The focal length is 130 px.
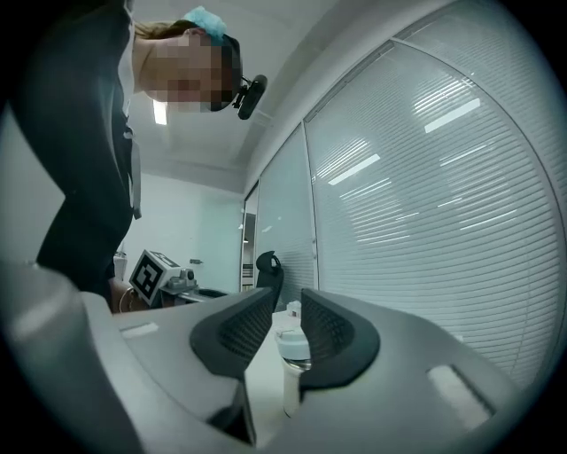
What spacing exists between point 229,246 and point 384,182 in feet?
8.145

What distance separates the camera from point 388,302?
41.1cm

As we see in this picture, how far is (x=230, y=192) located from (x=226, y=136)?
4.030ft

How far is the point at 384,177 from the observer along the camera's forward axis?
502mm

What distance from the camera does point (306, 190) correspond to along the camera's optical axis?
96.3 centimetres

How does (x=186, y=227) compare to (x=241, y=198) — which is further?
(x=241, y=198)

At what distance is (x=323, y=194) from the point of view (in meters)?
0.819

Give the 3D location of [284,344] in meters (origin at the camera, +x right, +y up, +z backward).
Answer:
(0.001, -0.164, -0.147)

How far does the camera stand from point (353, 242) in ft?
2.003

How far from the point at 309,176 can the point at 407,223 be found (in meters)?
0.705

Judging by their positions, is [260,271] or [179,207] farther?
[179,207]

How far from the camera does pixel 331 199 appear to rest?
0.760 meters

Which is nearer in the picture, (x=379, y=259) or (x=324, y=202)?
(x=379, y=259)

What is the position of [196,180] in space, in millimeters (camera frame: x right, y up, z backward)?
(-1815, 918, -2387)

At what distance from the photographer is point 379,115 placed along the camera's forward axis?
0.502 m

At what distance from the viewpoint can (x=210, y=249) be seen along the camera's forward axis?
7.291 ft

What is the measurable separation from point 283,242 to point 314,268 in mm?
443
